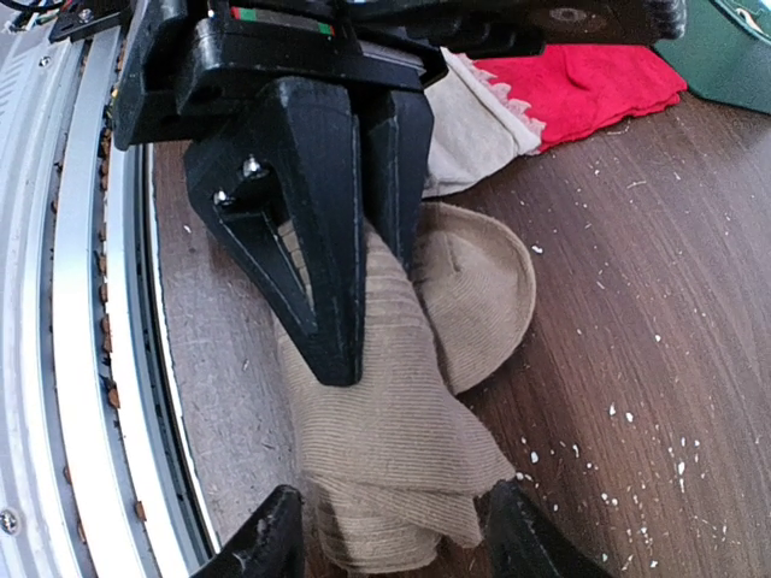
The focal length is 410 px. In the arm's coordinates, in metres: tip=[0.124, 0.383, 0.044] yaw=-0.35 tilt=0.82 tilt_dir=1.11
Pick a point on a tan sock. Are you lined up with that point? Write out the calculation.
Tan sock: at (472, 271)
Going straight down, the gripper lands at: (396, 505)
Offset right in the picture ≈ 0.030 m
Offset up in the picture ≈ 0.074 m
Picture right, in the arm's axes = (cos(yaw), sin(yaw)) = (cos(-0.35), sin(-0.35)) = (0.939, -0.343)
Picture up, in the arm's axes = (-sin(yaw), cos(yaw)) = (0.343, 0.939)
Move = offset right × picture right + offset up × picture up = 0.030 × (0.939, -0.343) + 0.074 × (0.343, 0.939) = (0.054, 0.059) m
Goal = tip + move = (0.124, 0.383) + (0.054, 0.059) = (0.178, 0.442) m
Length of the move = √(0.054² + 0.059²) = 0.080 m
Lined up (within 0.02 m)? 0.080 ≥ 0.02, so no
